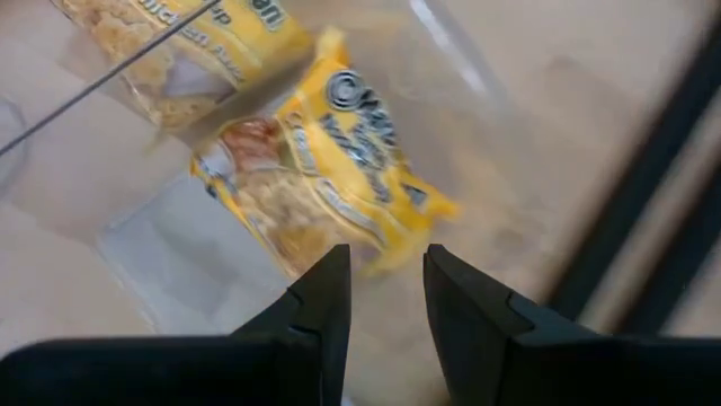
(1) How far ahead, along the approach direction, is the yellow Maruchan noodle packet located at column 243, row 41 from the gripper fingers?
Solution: approx. 12.2 cm
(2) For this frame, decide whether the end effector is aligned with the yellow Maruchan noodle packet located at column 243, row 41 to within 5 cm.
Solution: nope
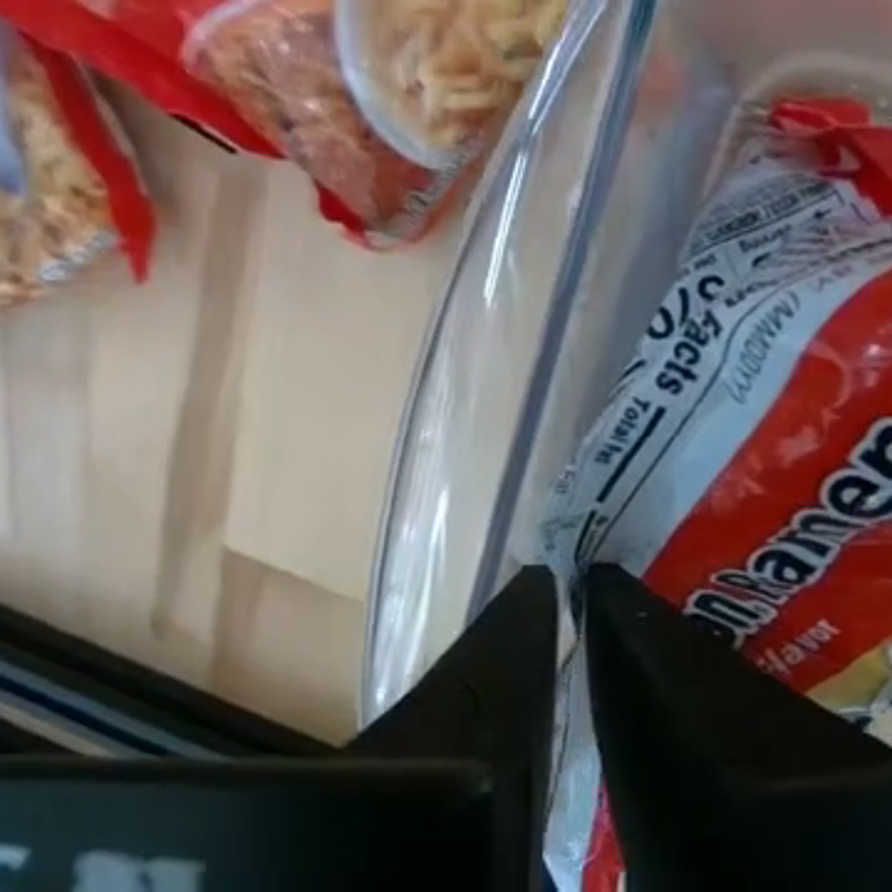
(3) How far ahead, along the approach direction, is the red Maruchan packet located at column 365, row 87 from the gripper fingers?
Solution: approx. 5.6 cm
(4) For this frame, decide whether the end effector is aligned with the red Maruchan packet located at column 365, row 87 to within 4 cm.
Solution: nope
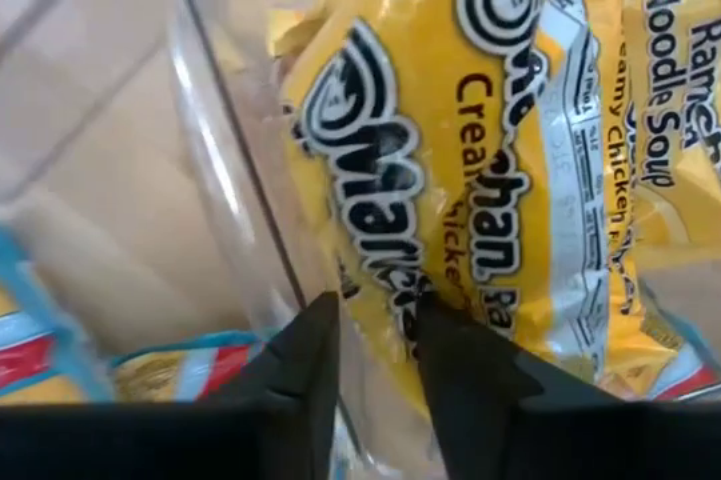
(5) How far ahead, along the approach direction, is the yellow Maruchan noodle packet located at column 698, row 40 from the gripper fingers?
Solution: approx. 3.2 cm
